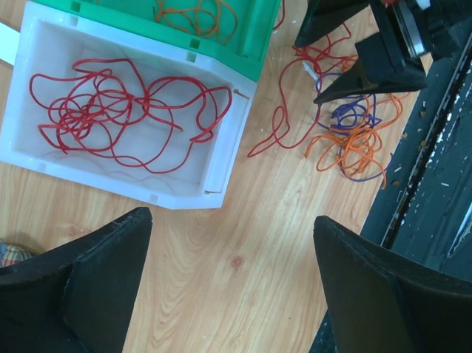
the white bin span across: 11.8cm.
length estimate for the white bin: 18.2cm.
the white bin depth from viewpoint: 25.3cm.
